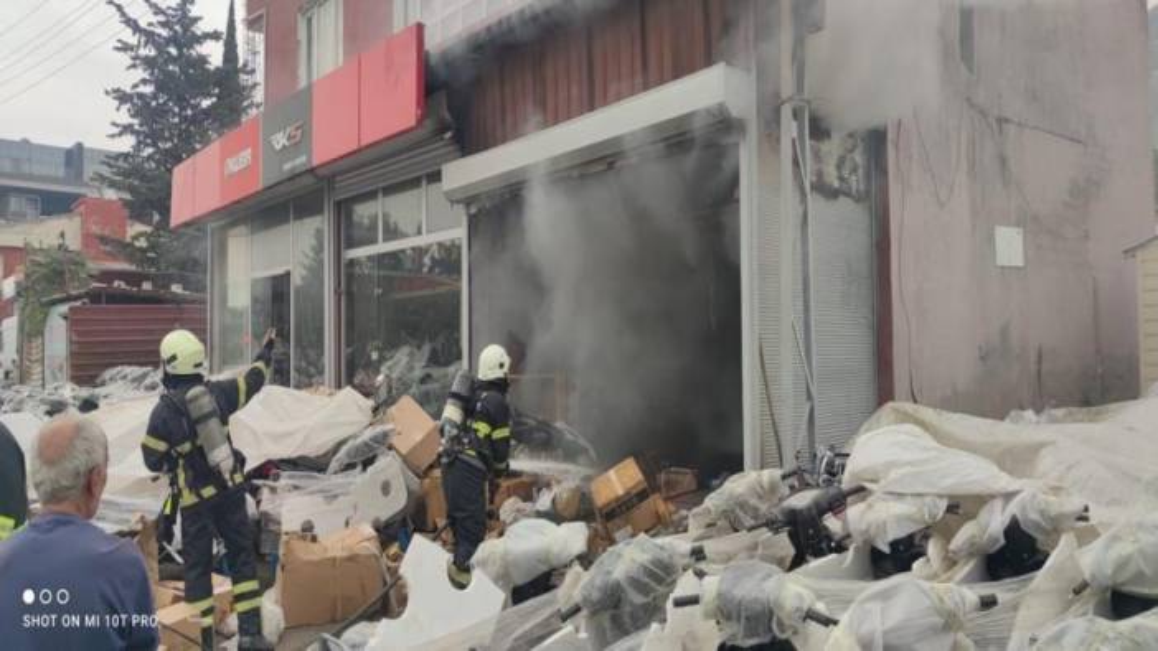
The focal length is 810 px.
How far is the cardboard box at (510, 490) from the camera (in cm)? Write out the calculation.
Endpoints: (491, 496), (536, 483)
Actual span ≈ 38.6 cm
Span in pixels = √((536 − 491)² + (496 − 483)²) = 47 px
Depth = focal length × actual span ÷ span in pixels = 810 × 38.6 ÷ 47 = 665.2 cm
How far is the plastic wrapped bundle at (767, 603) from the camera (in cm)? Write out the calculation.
Endpoints: (703, 603), (817, 603)
Actual span ≈ 31.9 cm
Span in pixels = 817 − 703 = 114 px
Depth = focal length × actual span ÷ span in pixels = 810 × 31.9 ÷ 114 = 226.7 cm
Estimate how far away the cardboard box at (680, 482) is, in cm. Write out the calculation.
Endpoints: (658, 482), (698, 482)
Actual span ≈ 33.6 cm
Span in pixels = 698 − 658 = 40 px
Depth = focal length × actual span ÷ span in pixels = 810 × 33.6 ÷ 40 = 680.4 cm
